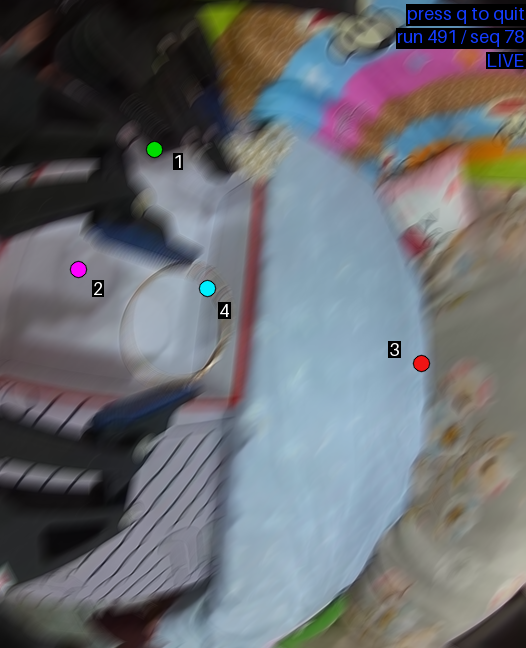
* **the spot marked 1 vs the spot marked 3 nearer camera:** spot marked 1
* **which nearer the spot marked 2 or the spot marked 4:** spot marked 2
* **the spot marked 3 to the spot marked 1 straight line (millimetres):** 911
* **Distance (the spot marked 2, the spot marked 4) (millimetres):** 128
